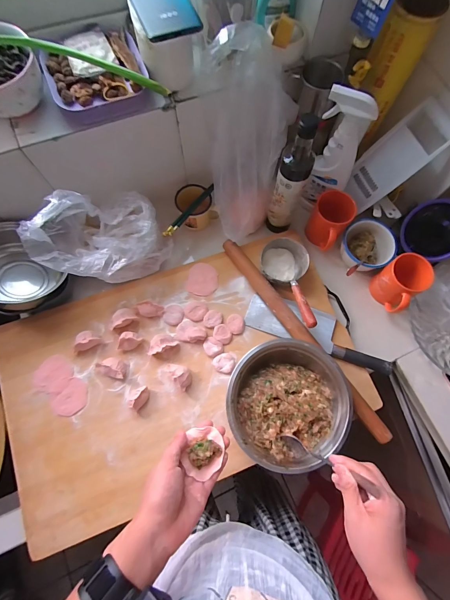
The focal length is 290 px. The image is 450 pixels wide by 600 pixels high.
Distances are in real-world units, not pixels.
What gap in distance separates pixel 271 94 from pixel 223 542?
2.201ft

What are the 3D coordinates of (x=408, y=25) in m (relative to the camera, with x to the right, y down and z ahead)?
(0.285, -0.426, 0.458)

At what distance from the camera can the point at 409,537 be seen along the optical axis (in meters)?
1.08

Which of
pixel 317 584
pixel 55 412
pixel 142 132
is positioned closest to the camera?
pixel 317 584

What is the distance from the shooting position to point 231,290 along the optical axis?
2.007ft

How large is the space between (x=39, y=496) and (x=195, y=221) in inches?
22.90

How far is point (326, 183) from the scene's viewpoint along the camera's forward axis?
0.61 m

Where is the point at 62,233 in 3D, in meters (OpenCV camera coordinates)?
(-0.276, -0.113, 0.507)

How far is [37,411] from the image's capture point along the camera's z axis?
531 mm

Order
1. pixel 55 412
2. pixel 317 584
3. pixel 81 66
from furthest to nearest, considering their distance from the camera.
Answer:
pixel 55 412
pixel 81 66
pixel 317 584

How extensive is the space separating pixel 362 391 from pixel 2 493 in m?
0.68

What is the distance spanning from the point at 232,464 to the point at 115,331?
1.091 feet

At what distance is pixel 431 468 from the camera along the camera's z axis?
1.932 feet

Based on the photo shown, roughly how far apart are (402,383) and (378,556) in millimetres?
386

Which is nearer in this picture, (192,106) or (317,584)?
(317,584)

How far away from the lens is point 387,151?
2.010 ft

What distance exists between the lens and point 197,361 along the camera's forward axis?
1.841 feet

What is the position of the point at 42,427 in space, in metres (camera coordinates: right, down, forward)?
(-0.325, 0.228, 0.520)

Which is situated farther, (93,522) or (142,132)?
(142,132)

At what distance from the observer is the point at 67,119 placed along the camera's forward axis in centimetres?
47.2

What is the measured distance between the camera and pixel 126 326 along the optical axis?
0.58 m

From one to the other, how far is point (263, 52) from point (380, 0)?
17.2 centimetres

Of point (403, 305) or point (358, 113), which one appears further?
point (403, 305)
